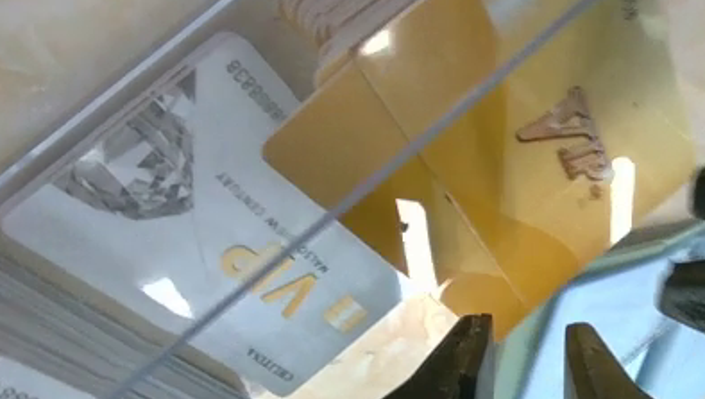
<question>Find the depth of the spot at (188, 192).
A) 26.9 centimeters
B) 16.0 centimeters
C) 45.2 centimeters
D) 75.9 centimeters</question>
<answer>B</answer>
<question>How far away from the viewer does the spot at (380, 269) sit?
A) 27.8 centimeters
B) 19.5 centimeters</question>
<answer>B</answer>
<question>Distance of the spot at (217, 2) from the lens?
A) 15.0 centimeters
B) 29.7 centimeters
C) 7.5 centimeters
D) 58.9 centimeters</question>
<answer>A</answer>
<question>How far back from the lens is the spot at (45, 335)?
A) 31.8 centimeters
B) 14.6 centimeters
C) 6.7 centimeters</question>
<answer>B</answer>
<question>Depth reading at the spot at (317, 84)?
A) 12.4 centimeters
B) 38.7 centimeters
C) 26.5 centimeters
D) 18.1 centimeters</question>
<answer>A</answer>
